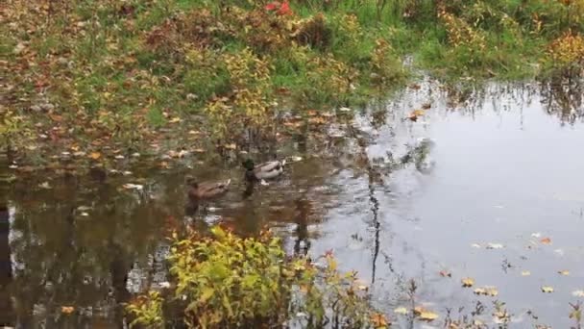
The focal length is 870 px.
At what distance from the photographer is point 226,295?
5.93m

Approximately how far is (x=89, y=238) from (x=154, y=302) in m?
2.18

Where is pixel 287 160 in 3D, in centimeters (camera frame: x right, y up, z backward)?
(-5, 5, -1005)

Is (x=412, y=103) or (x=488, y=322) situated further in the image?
(x=412, y=103)

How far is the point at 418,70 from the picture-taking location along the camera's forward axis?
540 inches

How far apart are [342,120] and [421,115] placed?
3.67 feet

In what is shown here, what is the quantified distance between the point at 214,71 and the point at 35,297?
20.0ft

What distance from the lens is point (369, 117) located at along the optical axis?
38.3 feet

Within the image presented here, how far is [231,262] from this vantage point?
5996 millimetres

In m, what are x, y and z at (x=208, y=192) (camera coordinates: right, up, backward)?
(-0.84, -0.29, -8.81)

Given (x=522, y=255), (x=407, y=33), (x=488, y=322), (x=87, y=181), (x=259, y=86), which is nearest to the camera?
(x=488, y=322)

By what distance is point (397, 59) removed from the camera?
13781 mm

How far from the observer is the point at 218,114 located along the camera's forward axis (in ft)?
35.8

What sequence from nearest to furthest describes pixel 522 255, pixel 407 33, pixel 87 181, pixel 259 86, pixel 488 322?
pixel 488 322 < pixel 522 255 < pixel 87 181 < pixel 259 86 < pixel 407 33

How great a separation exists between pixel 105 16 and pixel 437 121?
6701mm

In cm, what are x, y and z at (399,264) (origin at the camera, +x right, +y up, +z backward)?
(91, -85, -745)

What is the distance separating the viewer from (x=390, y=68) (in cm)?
1328

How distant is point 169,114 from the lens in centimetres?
1149

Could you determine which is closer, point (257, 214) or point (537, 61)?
point (257, 214)

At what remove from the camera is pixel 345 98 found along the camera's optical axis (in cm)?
1219

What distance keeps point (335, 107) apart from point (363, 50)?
2086 mm

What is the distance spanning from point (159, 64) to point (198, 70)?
0.88 metres

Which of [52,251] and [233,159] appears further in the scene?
[233,159]
